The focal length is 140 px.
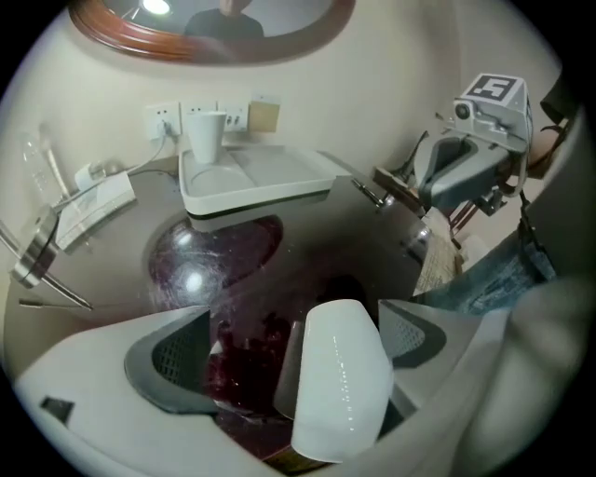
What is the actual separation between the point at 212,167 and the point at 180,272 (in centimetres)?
21.2

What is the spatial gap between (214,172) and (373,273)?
0.317 meters

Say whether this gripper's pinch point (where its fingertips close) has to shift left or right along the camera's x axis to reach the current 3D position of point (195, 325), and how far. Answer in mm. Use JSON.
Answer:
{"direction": "left", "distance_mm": 69}

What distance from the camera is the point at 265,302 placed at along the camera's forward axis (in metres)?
0.131

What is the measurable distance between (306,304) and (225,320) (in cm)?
8.1

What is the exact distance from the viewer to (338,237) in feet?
0.727

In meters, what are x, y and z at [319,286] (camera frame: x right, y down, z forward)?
(0.029, 0.059, 0.157)

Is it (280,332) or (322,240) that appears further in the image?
(322,240)

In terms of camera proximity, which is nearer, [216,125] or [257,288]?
[257,288]

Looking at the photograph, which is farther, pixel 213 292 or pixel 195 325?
pixel 213 292

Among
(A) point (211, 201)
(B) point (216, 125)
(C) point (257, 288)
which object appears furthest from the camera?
(B) point (216, 125)

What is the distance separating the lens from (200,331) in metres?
0.071

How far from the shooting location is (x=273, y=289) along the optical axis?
0.142m

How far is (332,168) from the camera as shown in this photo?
446 mm

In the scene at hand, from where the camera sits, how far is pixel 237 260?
15.3cm

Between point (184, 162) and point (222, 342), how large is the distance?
31.8cm

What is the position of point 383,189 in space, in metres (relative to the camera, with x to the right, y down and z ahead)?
(0.326, -0.173, 0.457)

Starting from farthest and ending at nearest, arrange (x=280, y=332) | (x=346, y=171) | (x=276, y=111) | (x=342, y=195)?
(x=346, y=171)
(x=276, y=111)
(x=342, y=195)
(x=280, y=332)

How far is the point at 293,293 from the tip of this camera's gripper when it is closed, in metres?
0.036

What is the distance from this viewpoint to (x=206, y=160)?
239mm

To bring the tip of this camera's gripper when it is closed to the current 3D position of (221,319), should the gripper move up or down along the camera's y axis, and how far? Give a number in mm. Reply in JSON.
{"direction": "down", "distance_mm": 22}

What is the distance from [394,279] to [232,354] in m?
0.233

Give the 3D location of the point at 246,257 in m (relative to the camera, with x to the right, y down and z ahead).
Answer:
(-0.056, 0.025, 0.158)

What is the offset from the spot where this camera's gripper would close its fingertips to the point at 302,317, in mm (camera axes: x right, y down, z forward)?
(-1, 28, 19)

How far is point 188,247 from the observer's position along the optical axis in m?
0.144

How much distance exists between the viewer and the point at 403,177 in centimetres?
101.7

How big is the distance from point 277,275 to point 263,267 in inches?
0.74
